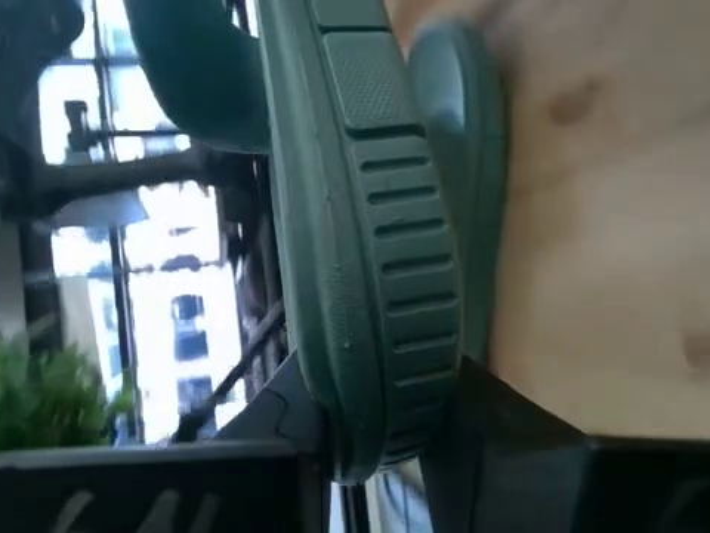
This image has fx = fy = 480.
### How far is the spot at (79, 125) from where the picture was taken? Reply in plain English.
The z-distance from the camera to the spot at (79, 125) is 1.268m.

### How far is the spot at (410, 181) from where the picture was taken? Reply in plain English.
The z-distance from the camera to the spot at (410, 181) is 0.072m.

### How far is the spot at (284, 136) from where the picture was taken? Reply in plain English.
The z-distance from the camera to the spot at (284, 136) is 0.072m.

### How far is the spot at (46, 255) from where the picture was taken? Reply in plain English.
The z-distance from the camera to the spot at (46, 255) is 3.321m.

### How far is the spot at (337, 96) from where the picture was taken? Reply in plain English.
The z-distance from the camera to the spot at (337, 96) is 0.071m.

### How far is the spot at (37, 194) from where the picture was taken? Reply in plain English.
The z-distance from the camera to the spot at (37, 194) is 0.557m.

